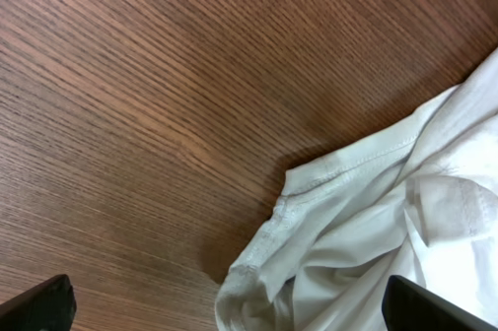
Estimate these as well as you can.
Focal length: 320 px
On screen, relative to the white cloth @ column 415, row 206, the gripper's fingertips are lower.
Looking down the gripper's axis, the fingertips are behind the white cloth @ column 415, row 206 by 70 millimetres.
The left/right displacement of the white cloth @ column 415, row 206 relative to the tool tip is 95 millimetres right.
